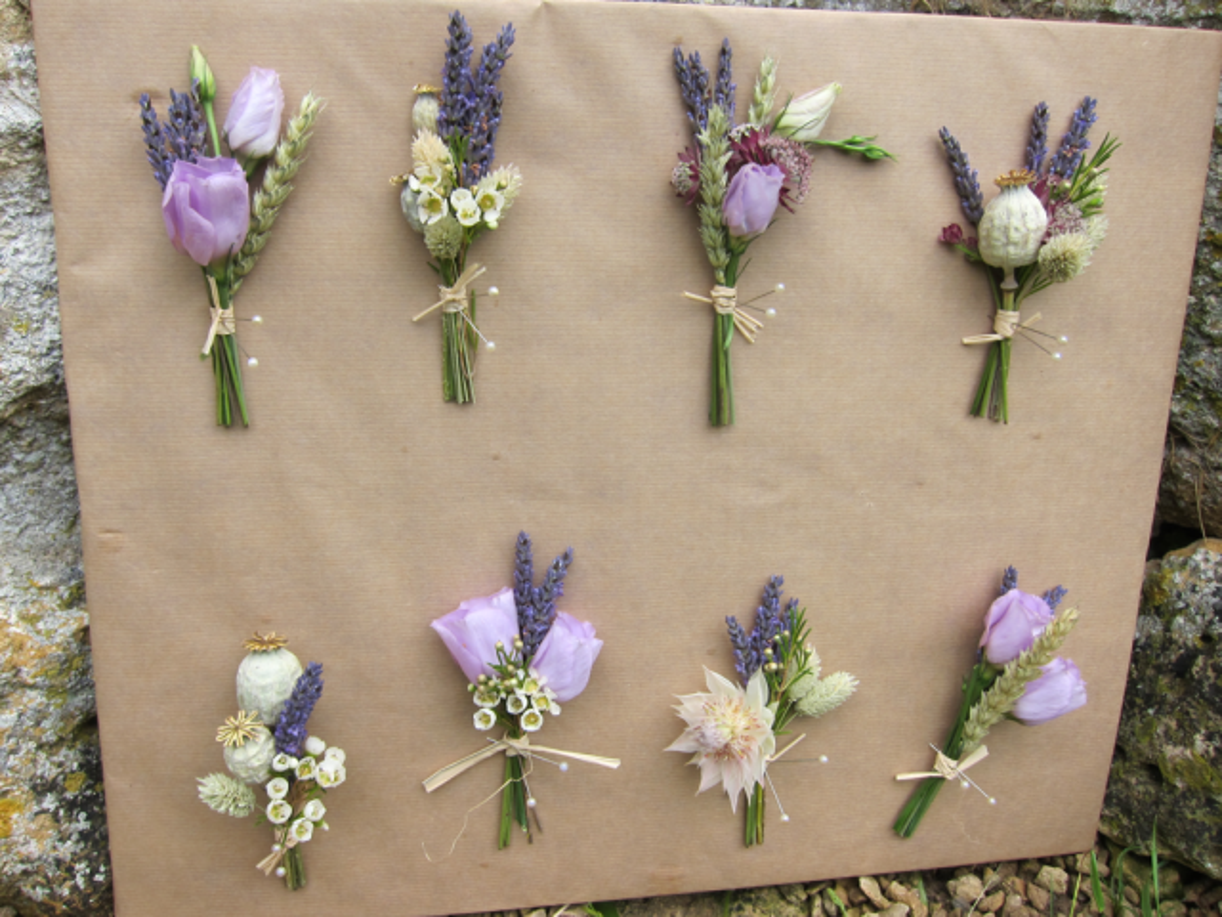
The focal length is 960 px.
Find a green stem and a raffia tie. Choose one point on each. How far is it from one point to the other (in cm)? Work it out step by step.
Green stem: at (948, 749), depth ≈ 38.4 cm
Raffia tie: at (510, 751), depth ≈ 35.9 cm
Offset across the image ≈ 17.3 cm
Depth offset = 38.4 − 35.9 = 2.5 cm
Distance = √(offset across the image² + depth offset²) = √(17.3² + 2.5²) = 17.5 cm
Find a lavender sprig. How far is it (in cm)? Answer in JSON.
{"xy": [485, 106], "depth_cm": 32.5}
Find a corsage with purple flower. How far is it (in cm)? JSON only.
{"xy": [457, 190], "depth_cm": 32.0}
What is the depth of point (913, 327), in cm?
36.5
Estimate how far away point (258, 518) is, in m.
0.345
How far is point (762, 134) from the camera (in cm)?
33.5
